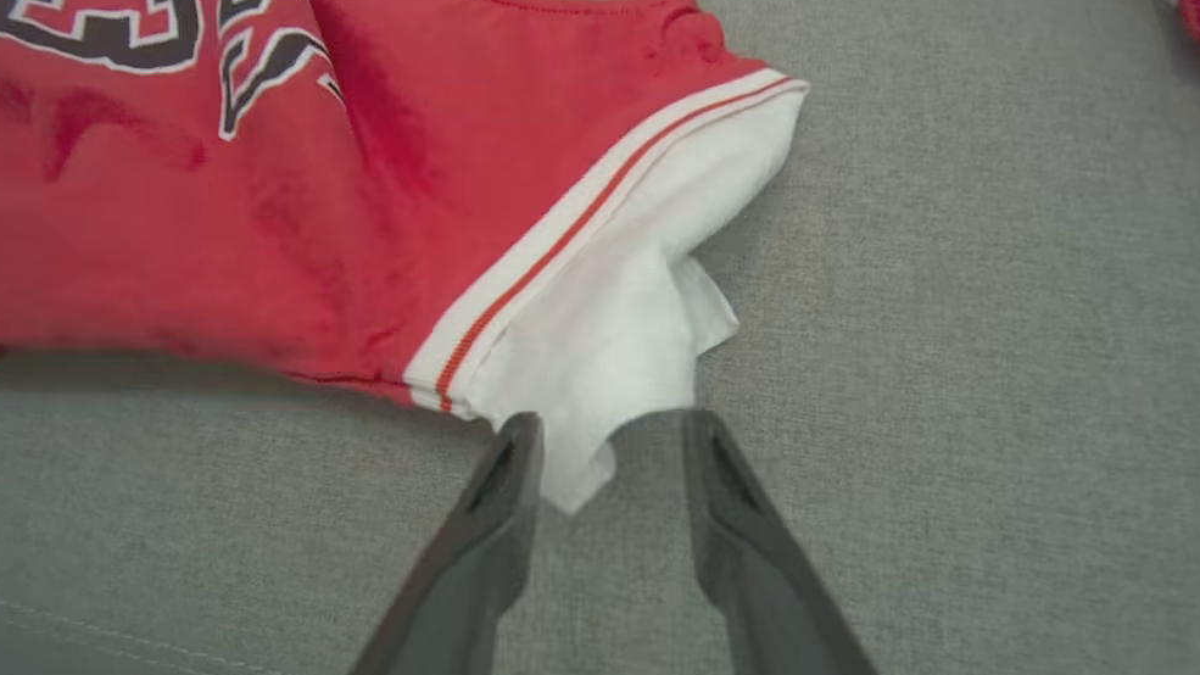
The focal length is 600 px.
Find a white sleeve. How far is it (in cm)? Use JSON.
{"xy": [601, 333], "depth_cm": 14.2}
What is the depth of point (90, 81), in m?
0.185
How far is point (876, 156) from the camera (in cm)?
20.1
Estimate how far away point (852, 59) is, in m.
0.221
